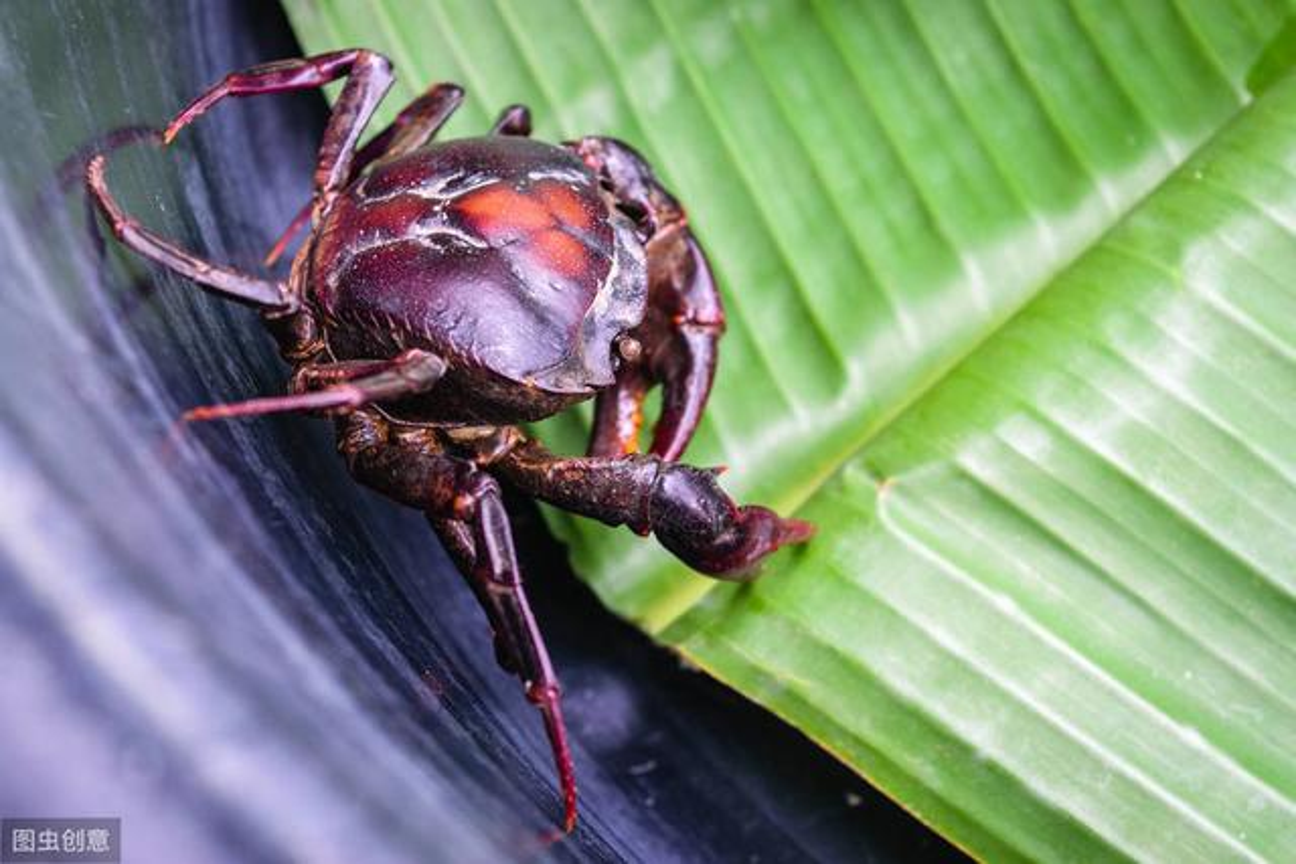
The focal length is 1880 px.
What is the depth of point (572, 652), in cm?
22.4
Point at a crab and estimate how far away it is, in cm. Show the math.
Location: (489, 334)
Edges: (246, 73), (719, 577)
Size in the image = sqrt((719 - 246)^2 + (577 - 73)^2) = 691 px
True size: about 7.2 cm
Distance = focal length * true size / size in the image = 1880 * 7.2 / 691 = 19.6 cm
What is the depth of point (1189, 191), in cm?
20.5
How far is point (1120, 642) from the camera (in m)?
0.198
